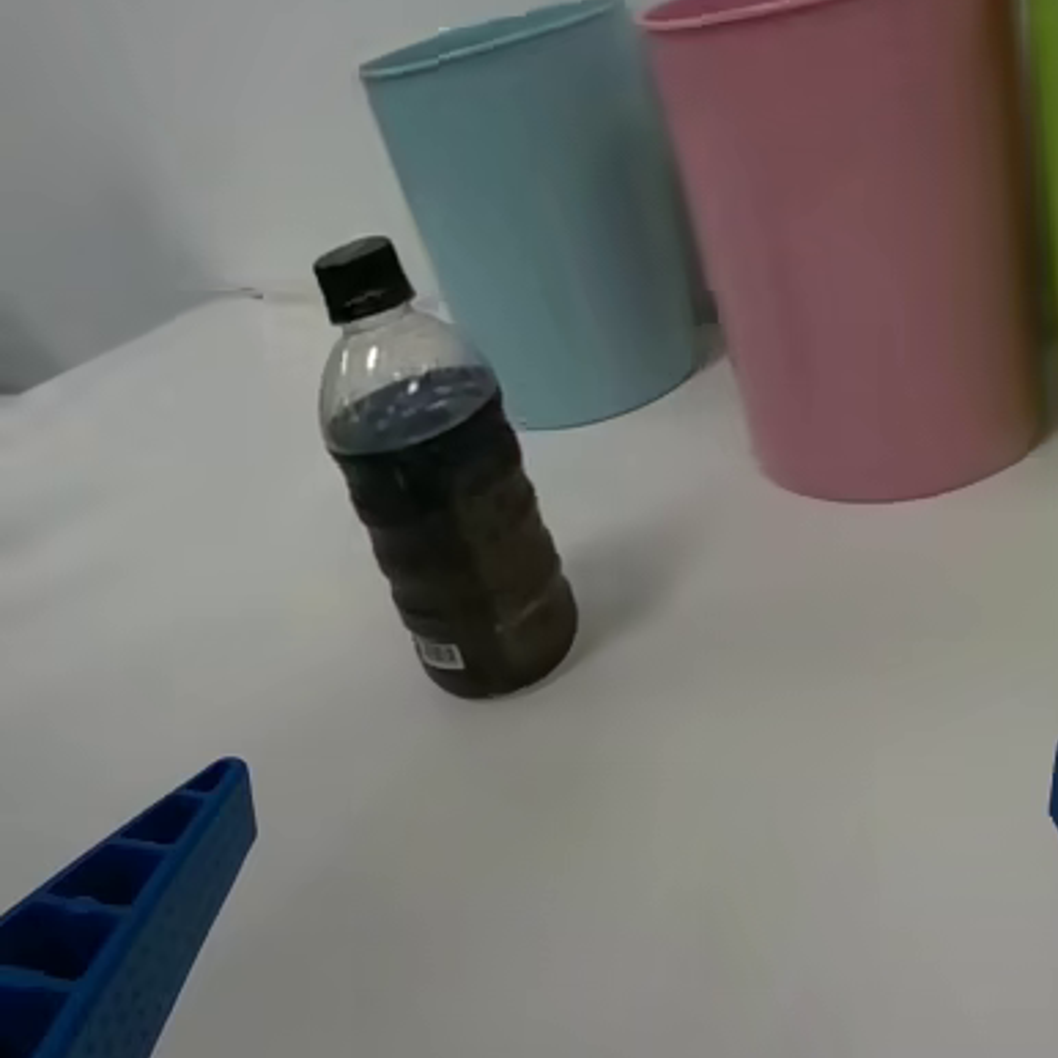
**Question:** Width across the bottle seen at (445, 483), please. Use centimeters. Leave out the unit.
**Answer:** 6.6

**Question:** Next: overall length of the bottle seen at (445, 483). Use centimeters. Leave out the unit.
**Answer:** 18.3

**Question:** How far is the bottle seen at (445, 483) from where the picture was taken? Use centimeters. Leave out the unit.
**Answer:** 39.2

